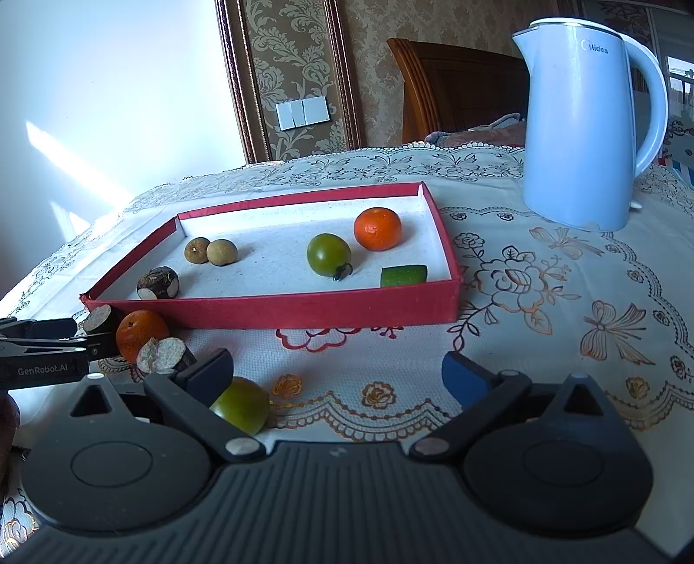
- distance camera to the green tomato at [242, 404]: 14 centimeters
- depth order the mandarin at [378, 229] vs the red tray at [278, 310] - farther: the mandarin
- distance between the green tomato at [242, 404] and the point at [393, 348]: 10 centimeters
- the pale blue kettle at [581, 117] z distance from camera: 23 centimeters
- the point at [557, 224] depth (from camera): 28 centimeters
